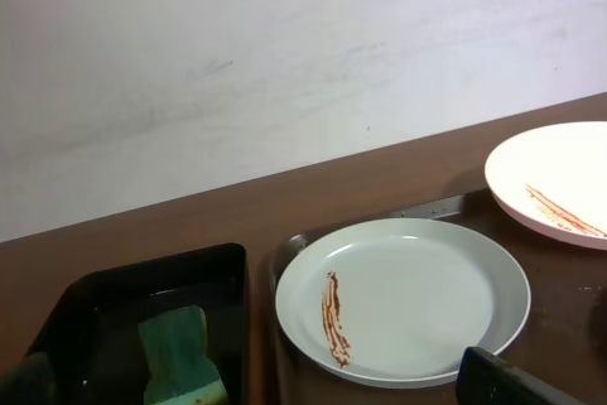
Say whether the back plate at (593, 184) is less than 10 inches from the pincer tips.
No
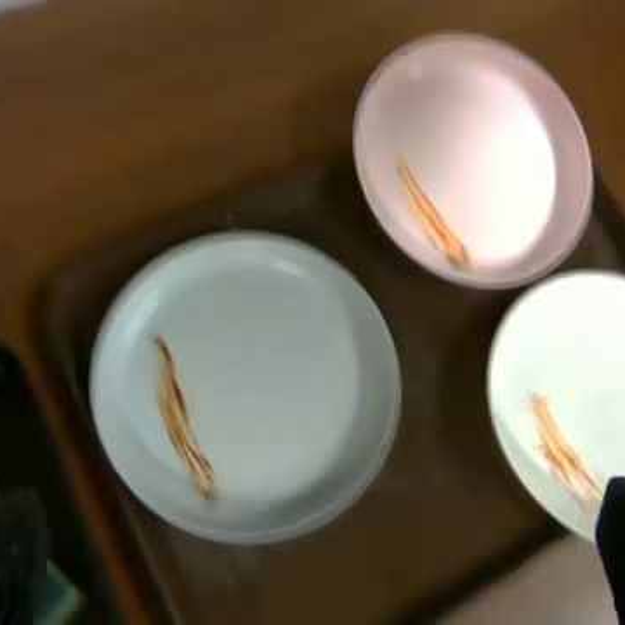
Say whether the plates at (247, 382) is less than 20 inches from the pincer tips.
Yes
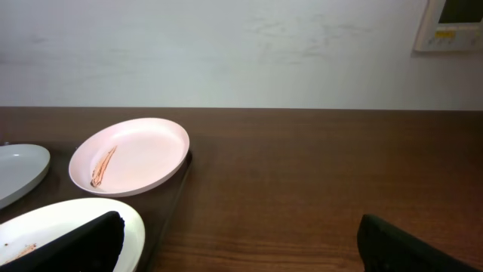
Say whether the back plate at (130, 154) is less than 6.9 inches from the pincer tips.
No
